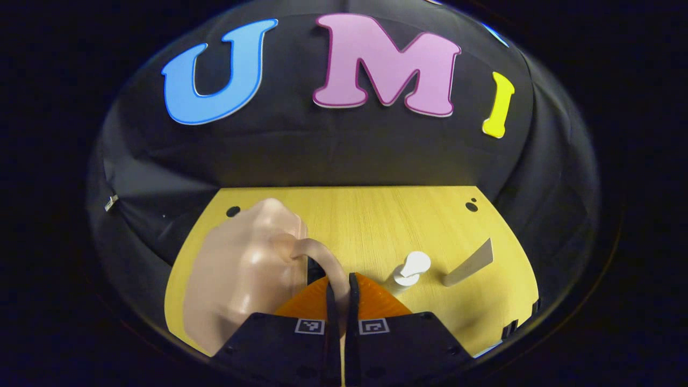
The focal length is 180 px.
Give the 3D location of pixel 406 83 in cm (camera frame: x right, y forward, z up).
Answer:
(13.2, 29.5, 29.1)

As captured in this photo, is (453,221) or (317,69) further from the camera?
(453,221)

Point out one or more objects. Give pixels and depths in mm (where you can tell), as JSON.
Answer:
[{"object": "tube", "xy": [469, 263], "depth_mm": 257}, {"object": "suitcase", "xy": [244, 274]}, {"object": "pump bottle", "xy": [407, 270], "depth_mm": 185}, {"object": "counter", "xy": [375, 214], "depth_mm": 503}]

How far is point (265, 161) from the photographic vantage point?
446 millimetres

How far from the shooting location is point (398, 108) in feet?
1.148

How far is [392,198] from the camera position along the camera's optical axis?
56.2 cm

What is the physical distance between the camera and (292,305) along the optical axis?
0.271ft

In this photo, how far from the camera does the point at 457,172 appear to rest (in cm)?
54.7

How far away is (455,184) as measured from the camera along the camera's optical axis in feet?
1.974

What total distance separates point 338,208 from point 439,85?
1.595ft

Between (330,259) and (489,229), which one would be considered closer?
(330,259)

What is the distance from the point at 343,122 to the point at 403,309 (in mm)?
406

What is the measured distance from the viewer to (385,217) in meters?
0.494

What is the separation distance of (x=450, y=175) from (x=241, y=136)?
2.240 feet

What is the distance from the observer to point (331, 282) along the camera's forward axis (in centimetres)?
11.2

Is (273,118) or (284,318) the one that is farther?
(273,118)

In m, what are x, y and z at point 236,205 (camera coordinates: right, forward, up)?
(-0.384, 0.514, -0.031)

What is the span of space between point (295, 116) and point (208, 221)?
478 millimetres
